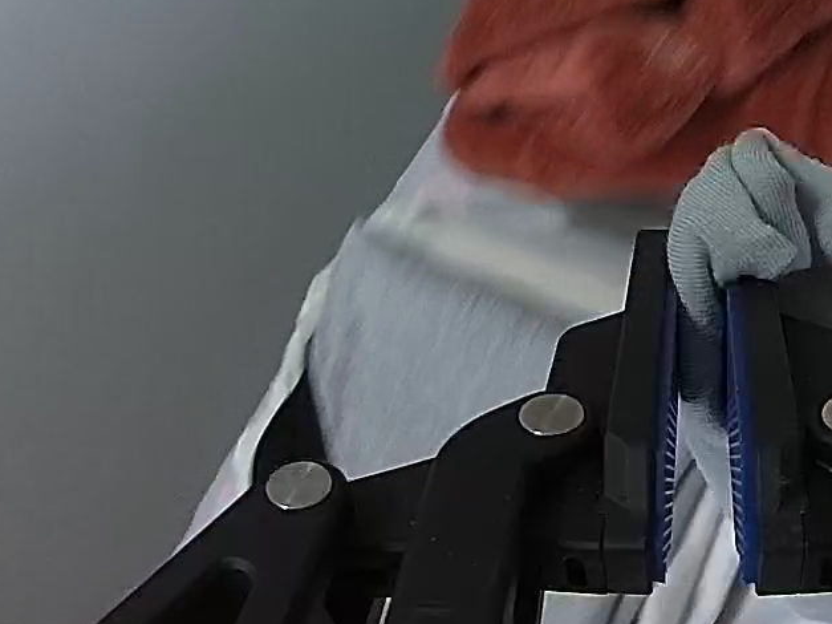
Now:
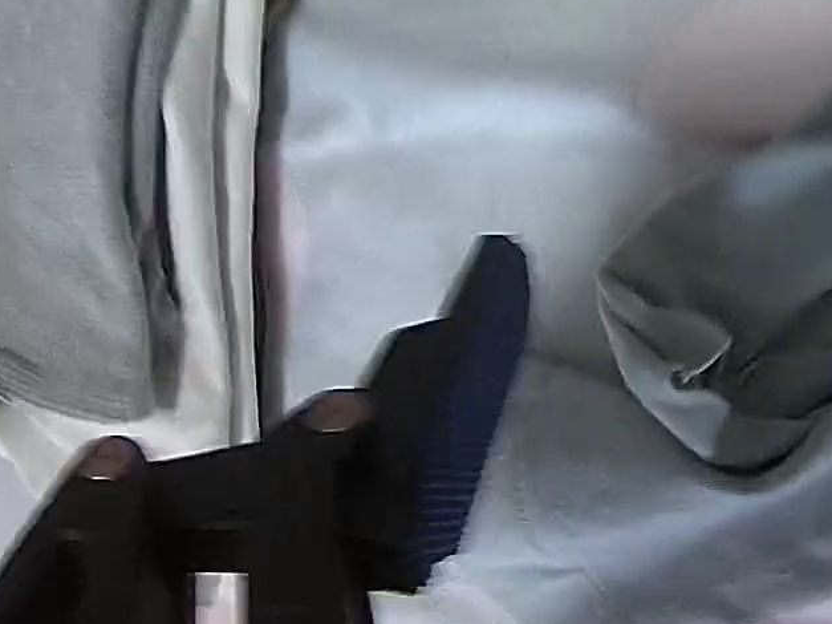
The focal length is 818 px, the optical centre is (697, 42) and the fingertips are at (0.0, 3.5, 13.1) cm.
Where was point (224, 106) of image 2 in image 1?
[691, 610]
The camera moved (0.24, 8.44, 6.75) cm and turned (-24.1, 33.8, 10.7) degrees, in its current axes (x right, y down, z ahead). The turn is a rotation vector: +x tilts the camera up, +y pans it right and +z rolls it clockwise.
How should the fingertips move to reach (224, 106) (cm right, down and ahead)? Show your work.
In image 1: (691, 610)
Lens distortion: too large to triangulate
Depth by eye ≈ 20.0 cm
Right of the camera ≈ -13.1 cm
Down from the camera ≈ 1.8 cm
From the fingertips = (right, down, depth) − fingertips = (-13.1, 1.8, 20.0) − (0.0, 3.5, 13.1) = (-13.1, -1.7, 6.9) cm
Between the fingers? no
